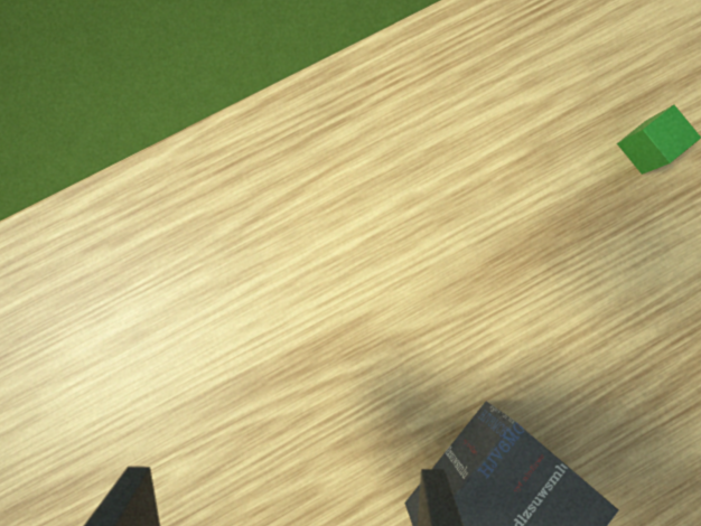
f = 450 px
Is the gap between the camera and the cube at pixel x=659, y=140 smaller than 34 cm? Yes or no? Yes
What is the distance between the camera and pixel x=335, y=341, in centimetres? 24.3 cm
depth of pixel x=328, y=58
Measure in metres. 0.254 m
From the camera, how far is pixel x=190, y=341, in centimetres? 24.0 cm
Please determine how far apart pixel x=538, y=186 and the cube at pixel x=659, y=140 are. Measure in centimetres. 6.2 cm
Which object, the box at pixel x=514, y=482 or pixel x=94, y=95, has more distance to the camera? Pixel x=94, y=95
